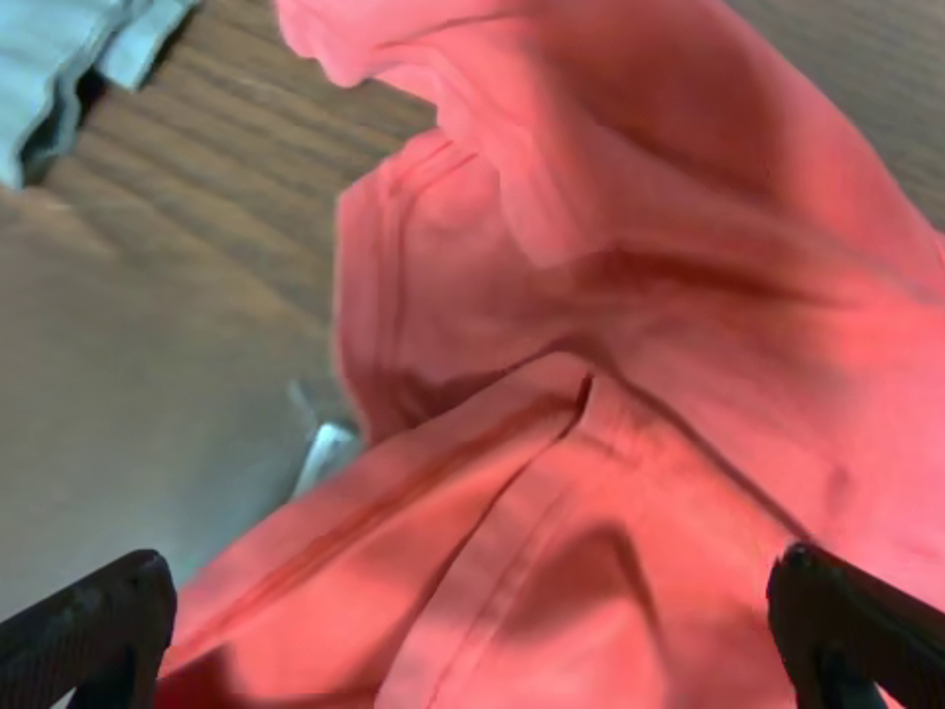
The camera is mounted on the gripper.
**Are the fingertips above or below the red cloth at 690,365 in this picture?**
below

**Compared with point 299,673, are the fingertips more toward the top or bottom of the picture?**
top

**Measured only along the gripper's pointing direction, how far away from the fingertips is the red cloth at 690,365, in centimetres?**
10.8

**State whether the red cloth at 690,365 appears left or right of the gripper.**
right

